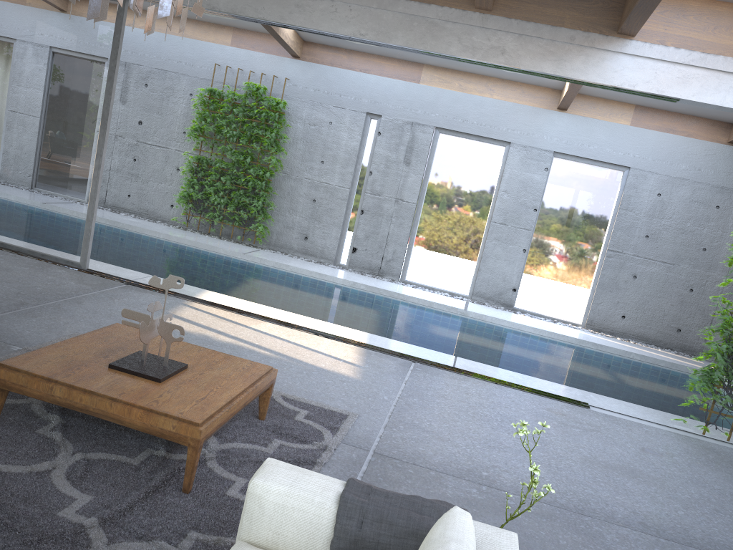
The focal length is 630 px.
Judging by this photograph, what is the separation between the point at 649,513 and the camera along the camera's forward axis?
3.81 meters

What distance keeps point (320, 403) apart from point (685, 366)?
6.22 meters

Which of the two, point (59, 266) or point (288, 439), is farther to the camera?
point (59, 266)

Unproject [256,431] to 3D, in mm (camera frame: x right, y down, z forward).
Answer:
(-642, 914, 3710)

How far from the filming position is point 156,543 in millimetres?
2510

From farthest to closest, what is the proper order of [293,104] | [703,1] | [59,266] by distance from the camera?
[293,104] > [59,266] > [703,1]

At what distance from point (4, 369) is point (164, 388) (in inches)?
29.2

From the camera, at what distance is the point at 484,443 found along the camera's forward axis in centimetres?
432

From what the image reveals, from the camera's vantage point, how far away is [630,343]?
928cm

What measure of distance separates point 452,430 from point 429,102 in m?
6.48

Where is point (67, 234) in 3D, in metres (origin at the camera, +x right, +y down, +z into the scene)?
(-3.08, -0.42, 6.55)

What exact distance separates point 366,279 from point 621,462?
559 cm

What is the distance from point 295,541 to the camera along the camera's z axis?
2.16 m

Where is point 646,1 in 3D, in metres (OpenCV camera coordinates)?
(1.97, -1.93, 4.47)

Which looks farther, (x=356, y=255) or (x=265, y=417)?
(x=356, y=255)

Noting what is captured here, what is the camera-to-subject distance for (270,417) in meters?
3.95

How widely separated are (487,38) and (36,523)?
15.7 ft

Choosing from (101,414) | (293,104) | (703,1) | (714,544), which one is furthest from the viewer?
(293,104)

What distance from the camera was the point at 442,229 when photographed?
32.8 feet

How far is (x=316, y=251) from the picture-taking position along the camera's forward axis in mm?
10351

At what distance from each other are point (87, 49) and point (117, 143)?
4.77 meters

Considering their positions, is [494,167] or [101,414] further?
[494,167]

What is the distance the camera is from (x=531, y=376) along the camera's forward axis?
258 inches
